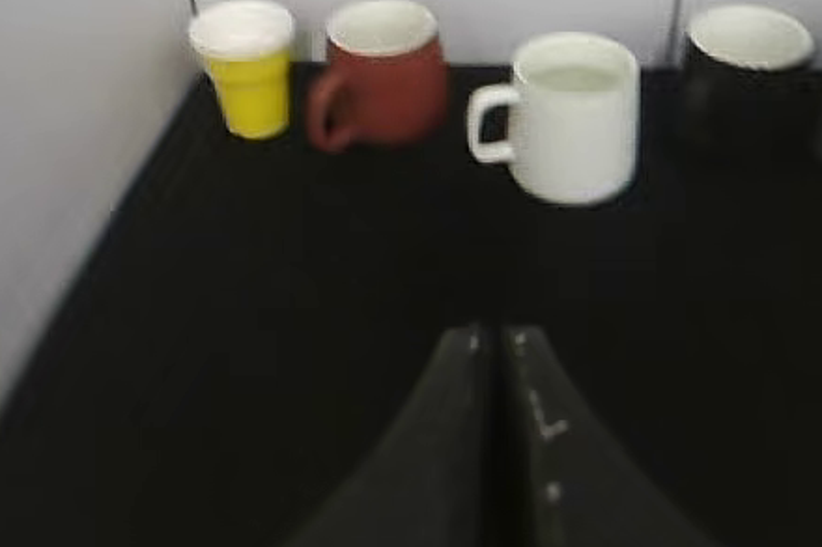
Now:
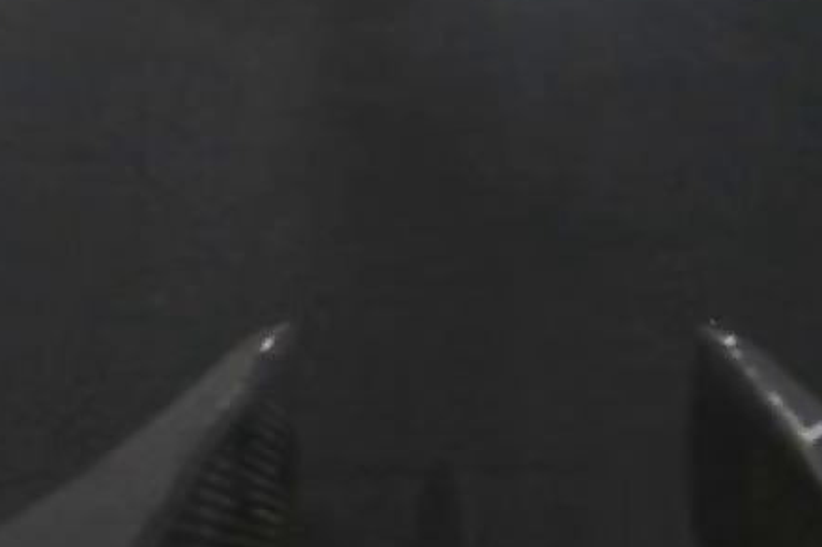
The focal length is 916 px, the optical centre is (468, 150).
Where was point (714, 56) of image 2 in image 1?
[721, 326]
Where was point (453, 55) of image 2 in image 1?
[503, 314]
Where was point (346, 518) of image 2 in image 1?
out of view
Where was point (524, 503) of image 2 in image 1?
out of view
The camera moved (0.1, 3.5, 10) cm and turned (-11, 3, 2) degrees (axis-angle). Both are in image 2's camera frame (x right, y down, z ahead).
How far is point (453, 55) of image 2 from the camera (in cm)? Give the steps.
Same point in image 1: (503, 314)
Lens distortion: small
With the camera's turn undone = (503, 314) rotated by (11, -3, -2) degrees = (457, 136)
Shift in y = 136 − 55 = 81 px
Pixels from centre = 136 − 150 = -14 px
Depth = (focal length × move down − pixels from centre × move ahead) ÷ shift = (916 × 3.5 − (-14) × 10) ÷ 81 = (3206 − (-140)) ÷ 81 = 3346 ÷ 81 = 41.3 cm
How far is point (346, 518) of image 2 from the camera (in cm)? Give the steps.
Same point in image 1: out of view, so can't triangulate
Depth by eye ≈ 26.8 cm
